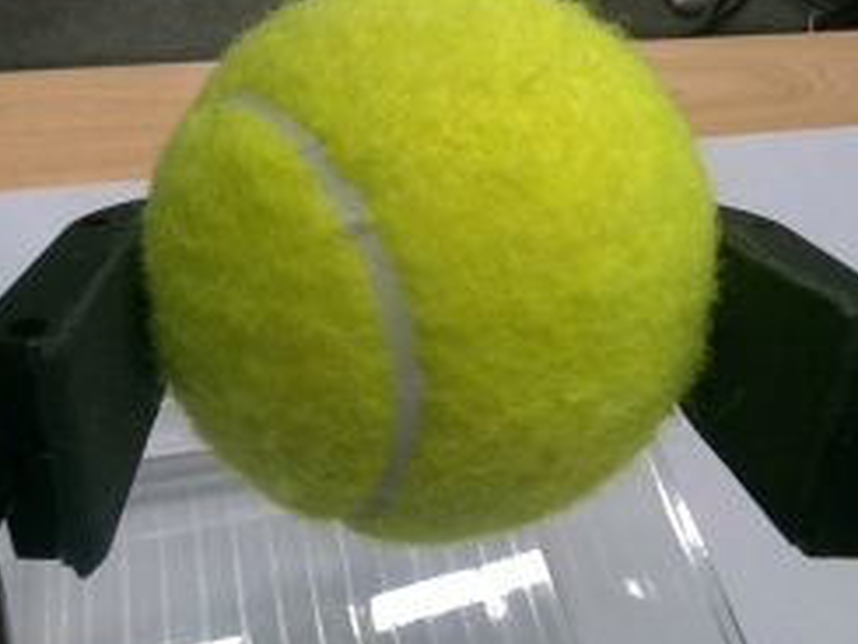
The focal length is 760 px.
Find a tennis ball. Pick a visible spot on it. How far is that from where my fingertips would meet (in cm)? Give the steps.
Where the fingertips would meet: at (400, 285), depth ≈ 10.8 cm
Tennis ball: at (432, 222), depth ≈ 7.3 cm
Ahead = object depth − fingertip depth = 7.3 − 10.8 = -3.5 cm
Right of the fingertips ≈ 0.2 cm
Down from the fingertips ≈ -0.5 cm
Total distance = √(ahead² + right² + down²) = √((-3.5)² + 0.2² + (-0.5)²) = 3.5 cm
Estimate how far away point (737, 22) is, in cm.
165.0
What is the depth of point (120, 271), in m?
0.091
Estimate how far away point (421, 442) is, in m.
0.081
